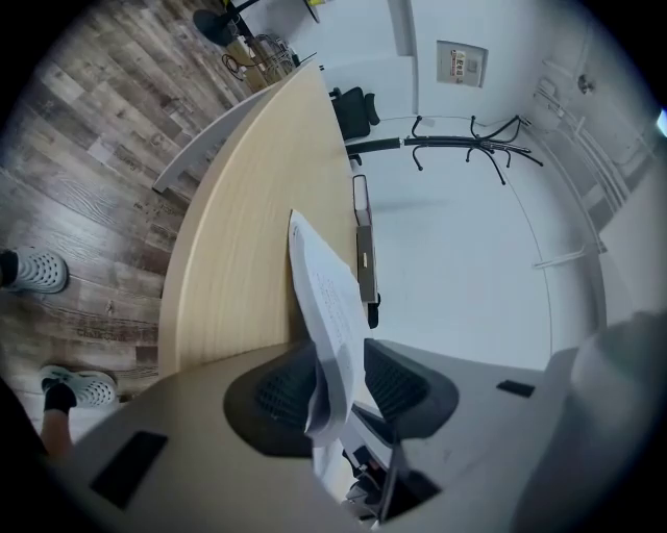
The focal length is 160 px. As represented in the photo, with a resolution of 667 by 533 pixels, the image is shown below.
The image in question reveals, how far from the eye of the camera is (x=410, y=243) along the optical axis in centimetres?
100.7

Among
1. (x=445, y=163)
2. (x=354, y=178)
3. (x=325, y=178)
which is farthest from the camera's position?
(x=445, y=163)

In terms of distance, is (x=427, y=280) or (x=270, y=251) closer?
(x=270, y=251)

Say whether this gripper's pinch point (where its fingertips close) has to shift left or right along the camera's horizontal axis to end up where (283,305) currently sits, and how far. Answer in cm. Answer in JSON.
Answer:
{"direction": "left", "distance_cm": 4.7}

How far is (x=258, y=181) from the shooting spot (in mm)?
86

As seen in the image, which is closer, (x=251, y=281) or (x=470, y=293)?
(x=251, y=281)

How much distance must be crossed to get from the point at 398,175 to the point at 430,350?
1.327m

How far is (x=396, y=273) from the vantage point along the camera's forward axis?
976mm

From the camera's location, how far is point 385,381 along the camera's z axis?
71 millimetres

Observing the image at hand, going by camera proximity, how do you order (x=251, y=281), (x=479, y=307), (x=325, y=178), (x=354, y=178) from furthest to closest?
1. (x=479, y=307)
2. (x=354, y=178)
3. (x=325, y=178)
4. (x=251, y=281)

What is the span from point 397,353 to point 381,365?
0.044 feet

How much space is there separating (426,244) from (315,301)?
107.1 centimetres

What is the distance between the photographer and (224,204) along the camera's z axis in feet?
0.207

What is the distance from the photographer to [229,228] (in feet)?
0.255

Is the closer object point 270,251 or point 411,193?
point 270,251

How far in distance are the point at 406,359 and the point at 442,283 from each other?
102.8 centimetres

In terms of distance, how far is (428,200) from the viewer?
1.050 m

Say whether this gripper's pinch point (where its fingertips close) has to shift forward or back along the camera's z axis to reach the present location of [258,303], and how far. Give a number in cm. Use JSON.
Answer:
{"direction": "back", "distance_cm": 2.1}

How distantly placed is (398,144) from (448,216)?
697mm

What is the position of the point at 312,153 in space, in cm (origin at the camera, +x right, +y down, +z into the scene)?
(-2.7, -12.1, 15.0)

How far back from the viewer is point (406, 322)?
34.38 inches

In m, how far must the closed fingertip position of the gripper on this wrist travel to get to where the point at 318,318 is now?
0.026

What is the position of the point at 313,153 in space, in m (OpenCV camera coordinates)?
(-0.026, -0.123, 0.152)

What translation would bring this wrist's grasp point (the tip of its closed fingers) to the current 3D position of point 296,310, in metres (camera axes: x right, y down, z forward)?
(-0.040, -0.017, 0.009)

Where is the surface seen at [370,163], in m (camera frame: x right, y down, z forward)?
(0.311, -0.933, 1.295)

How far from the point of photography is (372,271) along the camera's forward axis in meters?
0.441

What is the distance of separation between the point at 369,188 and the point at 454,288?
3.221 feet
